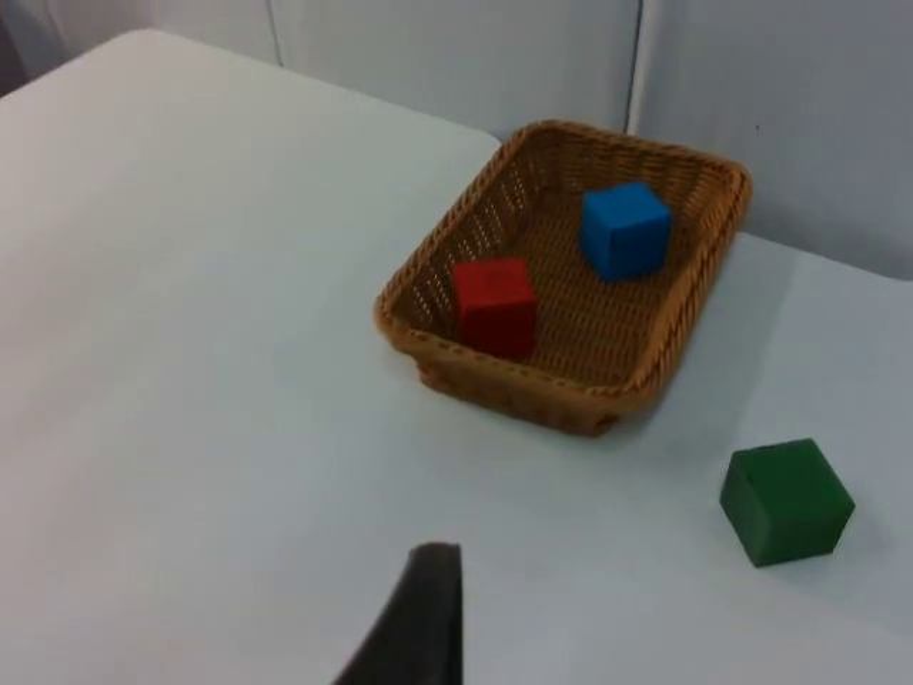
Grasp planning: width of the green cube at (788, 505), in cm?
Around 6.8 cm

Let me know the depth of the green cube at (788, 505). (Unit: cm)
Around 47.5 cm

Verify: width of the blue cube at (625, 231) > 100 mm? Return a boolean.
False

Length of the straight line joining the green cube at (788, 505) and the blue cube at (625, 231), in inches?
Around 9.5 in

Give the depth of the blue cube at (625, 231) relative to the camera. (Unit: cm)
Around 63.4 cm

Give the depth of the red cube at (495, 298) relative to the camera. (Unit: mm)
Around 578 mm

